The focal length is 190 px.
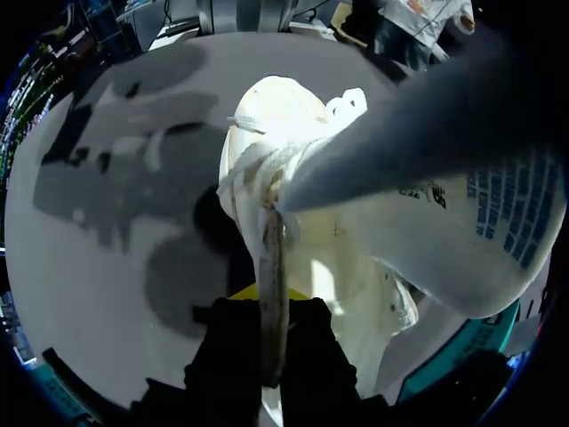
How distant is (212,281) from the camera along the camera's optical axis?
5.86 inches

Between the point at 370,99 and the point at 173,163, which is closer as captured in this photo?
the point at 173,163

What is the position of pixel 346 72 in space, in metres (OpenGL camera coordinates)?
(0.103, 0.214, -0.214)

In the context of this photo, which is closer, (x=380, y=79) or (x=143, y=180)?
(x=143, y=180)

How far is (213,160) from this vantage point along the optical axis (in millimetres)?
164

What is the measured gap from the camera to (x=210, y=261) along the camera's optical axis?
151 mm

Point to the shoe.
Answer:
[284, 133]

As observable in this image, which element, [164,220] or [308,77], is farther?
[308,77]

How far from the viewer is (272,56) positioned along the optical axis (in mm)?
197

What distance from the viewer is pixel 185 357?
0.130 metres

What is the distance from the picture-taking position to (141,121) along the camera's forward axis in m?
0.157

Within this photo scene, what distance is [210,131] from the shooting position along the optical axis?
0.168 m

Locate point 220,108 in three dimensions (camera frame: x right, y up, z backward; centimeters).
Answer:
(-6.3, 11.1, -17.3)

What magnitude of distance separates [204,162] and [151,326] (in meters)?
0.173

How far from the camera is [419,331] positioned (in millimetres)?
174

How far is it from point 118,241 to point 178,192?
8.6 cm

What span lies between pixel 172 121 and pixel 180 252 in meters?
0.137

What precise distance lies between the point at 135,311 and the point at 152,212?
0.347 feet
